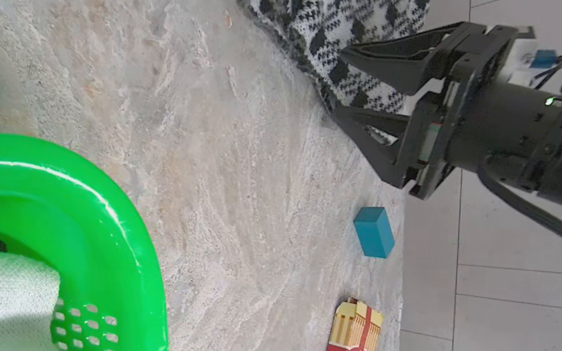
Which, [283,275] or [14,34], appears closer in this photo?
[14,34]

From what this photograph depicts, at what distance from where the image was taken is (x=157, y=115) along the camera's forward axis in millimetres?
284

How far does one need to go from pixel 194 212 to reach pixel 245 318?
0.106 m

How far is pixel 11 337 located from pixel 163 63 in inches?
7.70

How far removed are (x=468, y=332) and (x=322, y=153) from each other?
0.355m

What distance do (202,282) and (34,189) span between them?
200 mm

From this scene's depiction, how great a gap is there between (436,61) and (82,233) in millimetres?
313

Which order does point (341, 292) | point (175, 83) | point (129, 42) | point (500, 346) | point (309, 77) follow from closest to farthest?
point (129, 42) → point (175, 83) → point (309, 77) → point (341, 292) → point (500, 346)

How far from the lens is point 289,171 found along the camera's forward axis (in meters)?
0.412

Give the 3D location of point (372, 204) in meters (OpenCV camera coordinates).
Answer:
(0.099, 0.035, 0.553)

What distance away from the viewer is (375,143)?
40.8cm

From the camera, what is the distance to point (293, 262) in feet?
1.374

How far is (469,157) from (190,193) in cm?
20.8

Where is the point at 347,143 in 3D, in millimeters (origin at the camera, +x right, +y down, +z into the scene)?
(62, -28, 496)

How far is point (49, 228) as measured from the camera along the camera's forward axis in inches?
6.47

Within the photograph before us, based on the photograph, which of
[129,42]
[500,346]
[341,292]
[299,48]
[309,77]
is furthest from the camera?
[500,346]

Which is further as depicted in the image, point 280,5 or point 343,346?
point 343,346

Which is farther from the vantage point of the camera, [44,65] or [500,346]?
[500,346]

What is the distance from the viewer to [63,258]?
17.1 cm

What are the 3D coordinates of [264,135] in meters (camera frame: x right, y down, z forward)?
(-0.017, -0.031, 0.381)

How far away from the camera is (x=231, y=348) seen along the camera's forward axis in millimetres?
344

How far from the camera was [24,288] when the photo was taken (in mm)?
160

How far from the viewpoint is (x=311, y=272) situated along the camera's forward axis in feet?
1.454
